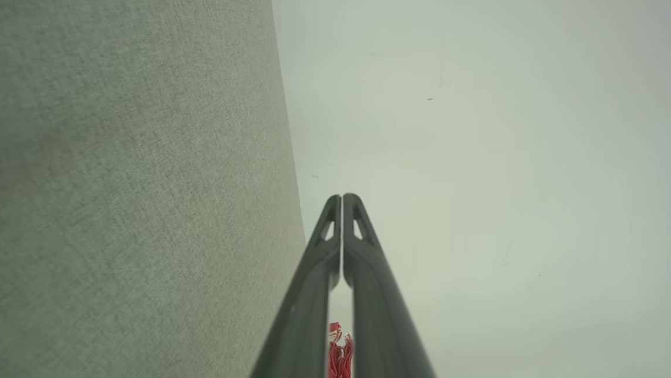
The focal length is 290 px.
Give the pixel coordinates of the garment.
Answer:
(340, 358)

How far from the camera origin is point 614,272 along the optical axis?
1.597 feet

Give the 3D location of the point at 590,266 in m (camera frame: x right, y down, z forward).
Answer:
(0.457, 0.138, 0.485)

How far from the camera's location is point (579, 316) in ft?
1.746

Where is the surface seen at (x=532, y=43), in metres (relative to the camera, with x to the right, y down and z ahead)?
(0.263, -0.194, 0.370)

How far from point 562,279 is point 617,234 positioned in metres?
0.119

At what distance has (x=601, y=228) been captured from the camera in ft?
1.485

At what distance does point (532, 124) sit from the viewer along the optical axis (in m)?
0.408

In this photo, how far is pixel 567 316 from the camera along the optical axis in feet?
1.751

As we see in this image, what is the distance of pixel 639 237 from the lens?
46.2cm

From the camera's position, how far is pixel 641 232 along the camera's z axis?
1.508ft

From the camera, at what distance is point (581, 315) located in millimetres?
532
